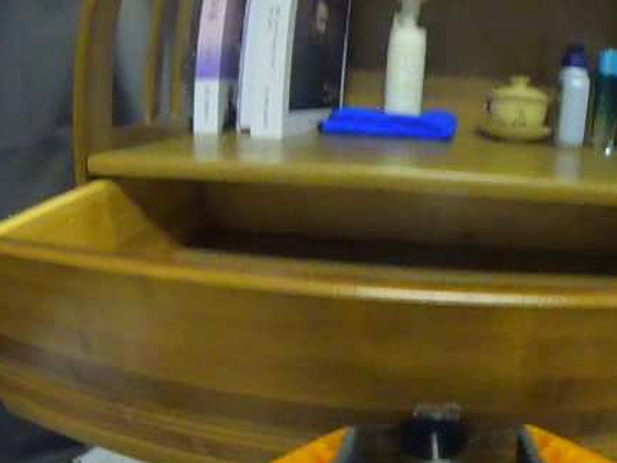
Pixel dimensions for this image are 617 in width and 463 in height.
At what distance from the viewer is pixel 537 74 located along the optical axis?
0.558 metres

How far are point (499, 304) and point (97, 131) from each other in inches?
13.15

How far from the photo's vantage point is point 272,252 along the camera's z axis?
482 mm

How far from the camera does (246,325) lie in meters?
0.162

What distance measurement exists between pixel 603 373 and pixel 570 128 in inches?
16.44

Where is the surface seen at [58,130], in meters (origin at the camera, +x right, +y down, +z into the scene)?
(-0.551, -0.238, 0.882)

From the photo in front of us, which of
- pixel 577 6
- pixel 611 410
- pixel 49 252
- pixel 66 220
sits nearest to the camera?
pixel 611 410

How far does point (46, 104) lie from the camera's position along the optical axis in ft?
2.810

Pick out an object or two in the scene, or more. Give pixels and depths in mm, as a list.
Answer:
- countertop (423, 167): 312 mm
- drawer (423, 354): 149 mm
- white pump bottle (406, 52): 495 mm
- folded blue cloth (389, 124): 481 mm
- small lidded cup (518, 108): 464 mm

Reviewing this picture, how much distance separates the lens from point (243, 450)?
0.188 metres

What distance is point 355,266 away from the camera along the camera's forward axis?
44.2cm

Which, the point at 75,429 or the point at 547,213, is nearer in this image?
the point at 75,429

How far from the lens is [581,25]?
20.20 inches

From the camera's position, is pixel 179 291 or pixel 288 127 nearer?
pixel 179 291

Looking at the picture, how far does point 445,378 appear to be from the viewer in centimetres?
15.1

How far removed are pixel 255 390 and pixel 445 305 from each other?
0.084 metres

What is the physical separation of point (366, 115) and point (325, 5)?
0.516ft

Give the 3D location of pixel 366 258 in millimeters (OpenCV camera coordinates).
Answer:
(56, 30, 461)
